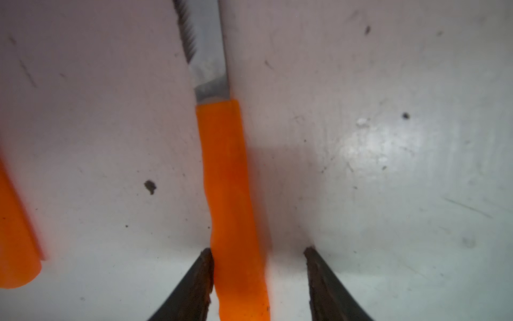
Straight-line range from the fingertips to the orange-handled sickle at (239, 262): 0.015 m.
